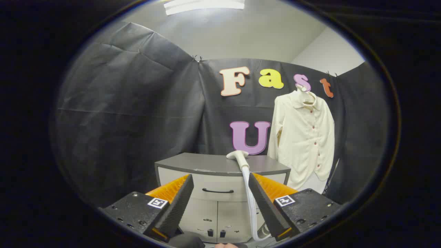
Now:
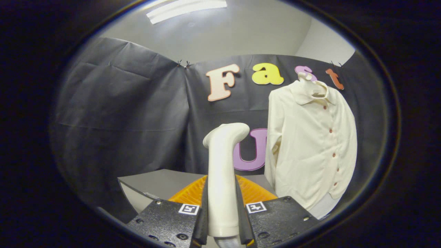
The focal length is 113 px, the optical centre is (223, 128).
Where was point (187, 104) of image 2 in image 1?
[202, 96]
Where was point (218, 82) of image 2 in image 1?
[230, 80]
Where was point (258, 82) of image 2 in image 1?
[263, 85]
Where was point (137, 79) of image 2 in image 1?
[163, 70]
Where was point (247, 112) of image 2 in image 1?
[253, 108]
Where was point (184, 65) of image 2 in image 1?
[198, 60]
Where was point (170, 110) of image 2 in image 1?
[188, 101]
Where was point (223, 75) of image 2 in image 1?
[235, 75]
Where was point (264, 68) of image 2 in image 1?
[269, 73]
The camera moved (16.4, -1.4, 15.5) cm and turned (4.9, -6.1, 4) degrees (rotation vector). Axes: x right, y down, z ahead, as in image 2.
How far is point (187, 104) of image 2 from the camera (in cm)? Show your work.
In image 1: (202, 96)
Lens distortion: too large to triangulate
Estimated depth ≈ 76.3 cm
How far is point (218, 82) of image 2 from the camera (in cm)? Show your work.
In image 1: (230, 80)
Lens distortion: too large to triangulate
Estimated depth ≈ 76.4 cm
